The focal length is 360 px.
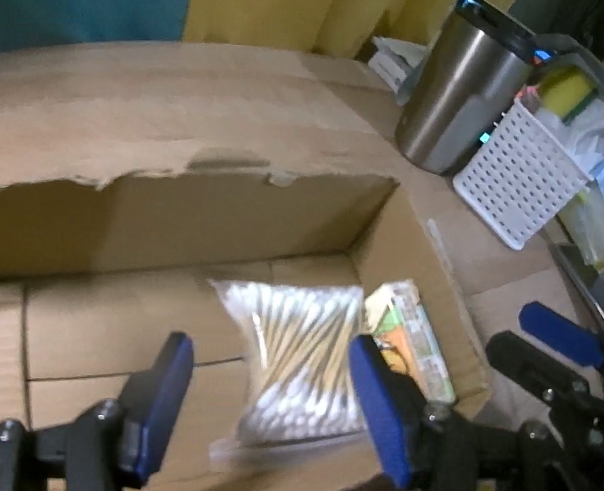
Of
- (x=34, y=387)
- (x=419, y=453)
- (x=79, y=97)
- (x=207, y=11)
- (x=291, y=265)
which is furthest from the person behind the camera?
(x=207, y=11)

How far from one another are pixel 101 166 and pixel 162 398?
19.0 centimetres

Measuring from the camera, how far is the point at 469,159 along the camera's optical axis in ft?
1.056

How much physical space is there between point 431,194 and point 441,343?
19.2cm

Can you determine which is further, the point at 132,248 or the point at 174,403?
the point at 132,248

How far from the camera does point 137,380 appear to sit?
0.279ft

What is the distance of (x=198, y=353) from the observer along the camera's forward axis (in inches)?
6.44

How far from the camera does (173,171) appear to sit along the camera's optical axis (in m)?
0.132

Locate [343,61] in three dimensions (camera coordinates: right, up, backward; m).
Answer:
(0.061, 0.251, -0.437)

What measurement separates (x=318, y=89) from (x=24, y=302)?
1.115 feet

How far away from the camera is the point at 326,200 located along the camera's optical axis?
0.583 ft

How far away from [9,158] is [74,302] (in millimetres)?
137

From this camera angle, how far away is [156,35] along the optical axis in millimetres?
327

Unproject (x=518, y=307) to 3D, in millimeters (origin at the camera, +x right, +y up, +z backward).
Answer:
(198, -54, -275)

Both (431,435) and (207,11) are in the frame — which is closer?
(431,435)

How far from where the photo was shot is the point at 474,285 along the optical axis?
0.882ft

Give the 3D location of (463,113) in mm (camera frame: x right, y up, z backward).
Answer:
(145, 117, -278)

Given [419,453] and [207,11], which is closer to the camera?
[419,453]

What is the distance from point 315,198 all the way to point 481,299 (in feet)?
0.588

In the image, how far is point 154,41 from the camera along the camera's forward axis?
1.081 feet

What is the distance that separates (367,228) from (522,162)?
0.597ft

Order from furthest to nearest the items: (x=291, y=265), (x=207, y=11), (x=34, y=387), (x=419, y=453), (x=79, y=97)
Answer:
(x=207, y=11)
(x=79, y=97)
(x=291, y=265)
(x=34, y=387)
(x=419, y=453)

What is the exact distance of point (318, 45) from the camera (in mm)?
416
